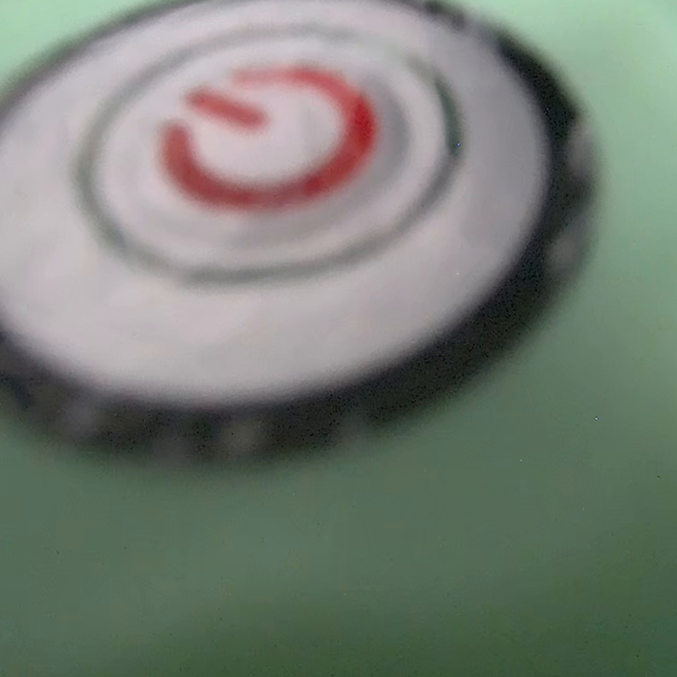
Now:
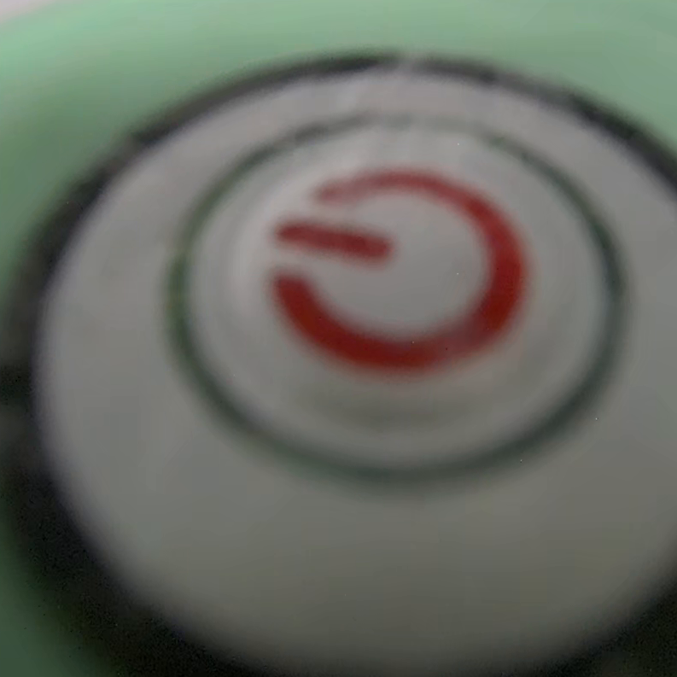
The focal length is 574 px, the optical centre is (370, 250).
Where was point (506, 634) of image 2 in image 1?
moved
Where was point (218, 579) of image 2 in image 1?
moved
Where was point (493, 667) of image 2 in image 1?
moved
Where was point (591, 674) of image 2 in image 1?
on the gripper
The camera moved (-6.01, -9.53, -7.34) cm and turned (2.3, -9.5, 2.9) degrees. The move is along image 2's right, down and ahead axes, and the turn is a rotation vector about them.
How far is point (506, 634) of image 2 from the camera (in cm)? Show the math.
Same point in image 1: it moved, so can't triangulate
Depth ≈ 7.4 cm
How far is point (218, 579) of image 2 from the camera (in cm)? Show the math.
Same point in image 1: it moved, so can't triangulate
Depth ≈ 8.0 cm
